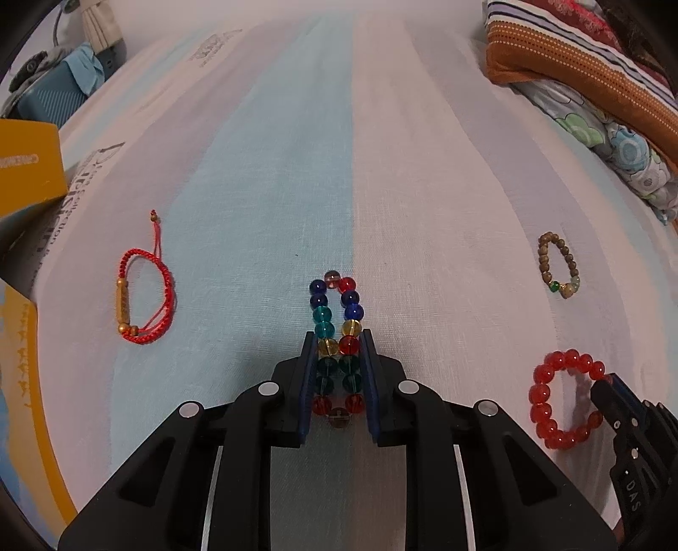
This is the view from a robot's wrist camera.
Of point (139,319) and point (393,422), point (139,319) is lower.
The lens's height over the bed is five inches.
